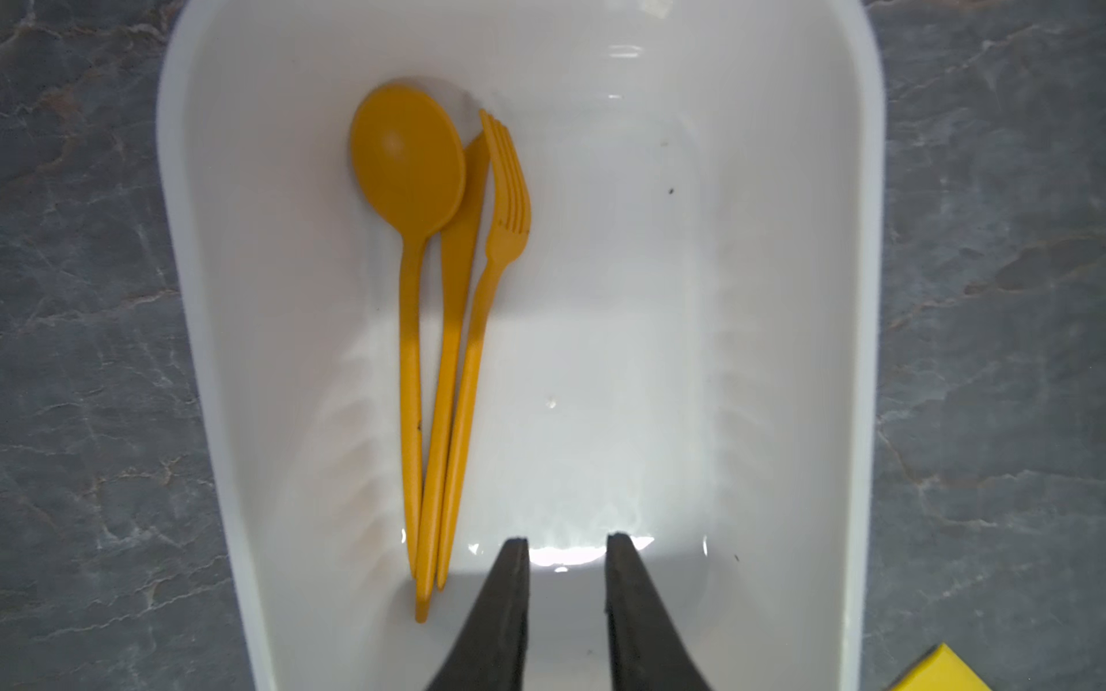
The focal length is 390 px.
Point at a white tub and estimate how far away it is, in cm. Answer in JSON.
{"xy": [778, 300], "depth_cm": 11.7}
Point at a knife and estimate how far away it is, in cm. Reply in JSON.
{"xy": [458, 257], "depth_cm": 14.9}
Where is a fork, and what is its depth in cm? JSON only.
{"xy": [506, 179], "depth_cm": 13.7}
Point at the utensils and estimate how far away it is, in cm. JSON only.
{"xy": [451, 337], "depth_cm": 15.3}
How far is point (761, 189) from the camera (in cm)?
11.9
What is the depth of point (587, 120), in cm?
14.5
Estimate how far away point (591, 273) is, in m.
0.153
